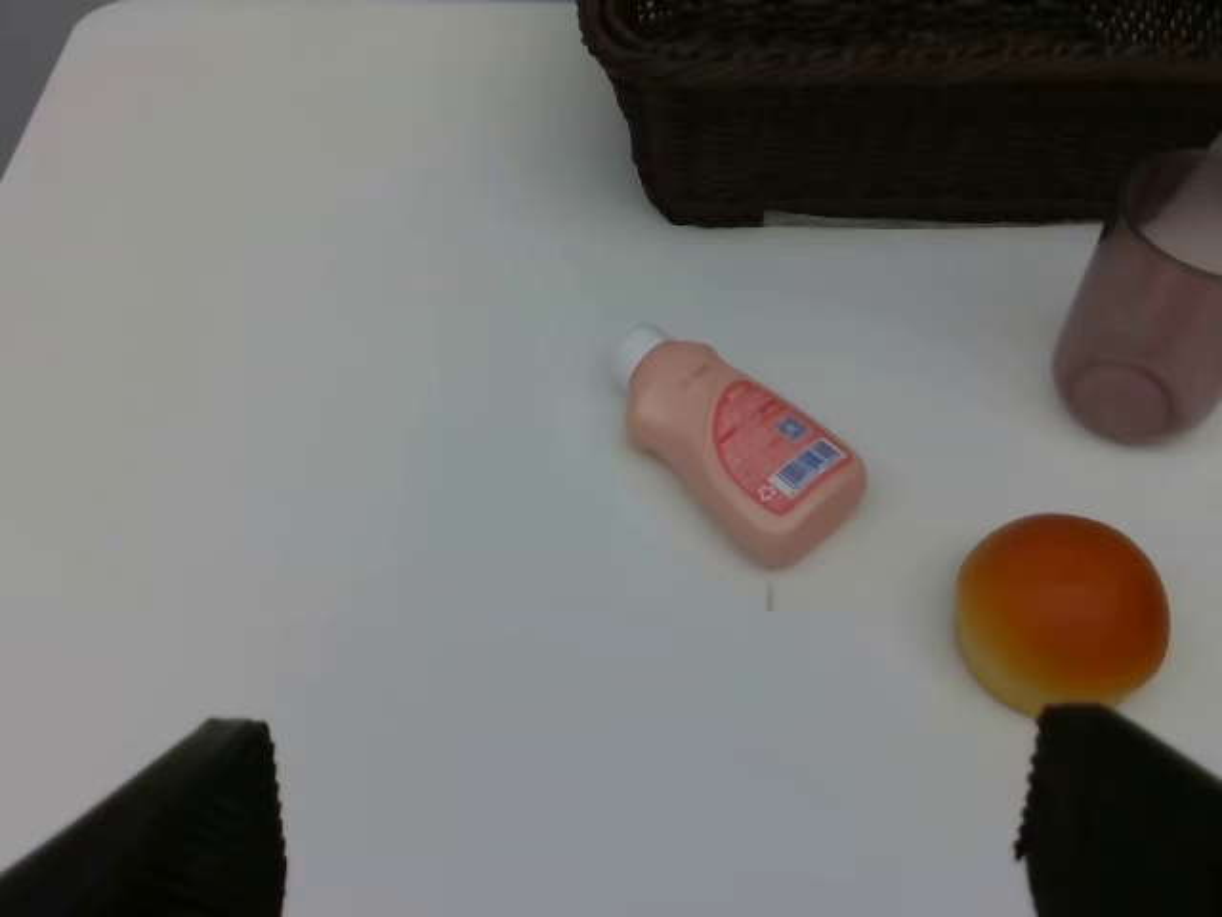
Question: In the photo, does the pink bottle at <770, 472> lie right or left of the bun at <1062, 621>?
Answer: Left.

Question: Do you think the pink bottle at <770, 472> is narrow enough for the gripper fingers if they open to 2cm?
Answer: No.

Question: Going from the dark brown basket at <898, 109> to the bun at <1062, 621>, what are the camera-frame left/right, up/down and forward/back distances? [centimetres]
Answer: Right by 2.5cm, down by 18.9cm, back by 10.4cm.

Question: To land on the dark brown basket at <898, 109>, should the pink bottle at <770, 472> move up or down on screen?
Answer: Up.

